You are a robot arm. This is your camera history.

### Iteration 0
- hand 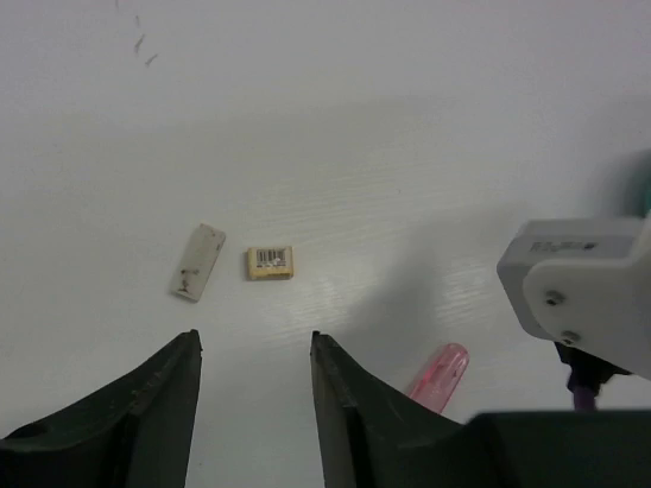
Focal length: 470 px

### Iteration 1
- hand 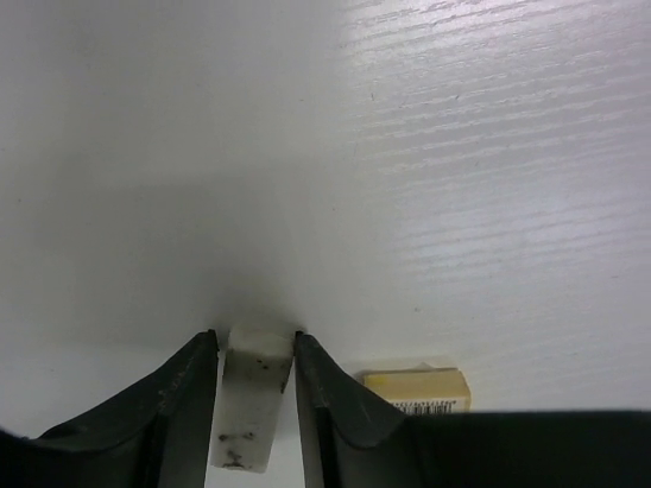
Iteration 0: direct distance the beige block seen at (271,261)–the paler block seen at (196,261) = 0.053 m
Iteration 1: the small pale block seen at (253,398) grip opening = 0.020 m
